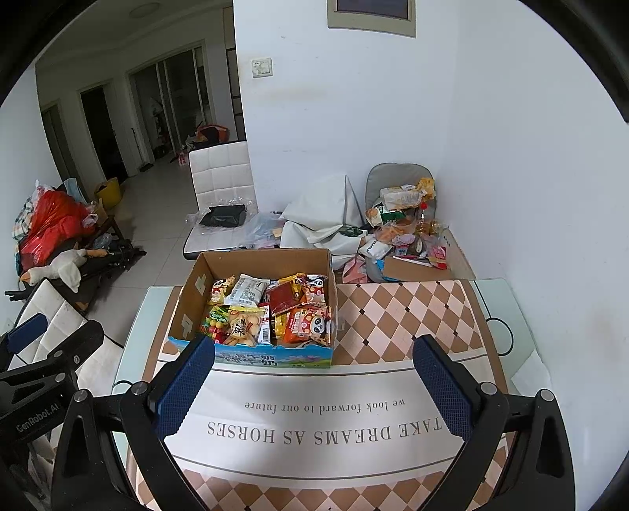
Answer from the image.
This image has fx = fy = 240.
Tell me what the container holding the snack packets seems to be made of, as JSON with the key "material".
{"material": "cardboard"}

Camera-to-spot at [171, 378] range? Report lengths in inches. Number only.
2.9

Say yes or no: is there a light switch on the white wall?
Yes, there is a switch plate on the white wall.

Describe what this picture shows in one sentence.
Black gripper jaws reach over a table with a checkered cover, where an open box full of packaged snacks sits, with cluttered chairs and a hallway in the background.

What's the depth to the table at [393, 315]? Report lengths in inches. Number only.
21.6

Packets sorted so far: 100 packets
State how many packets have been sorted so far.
100 packets have been sorted so far.

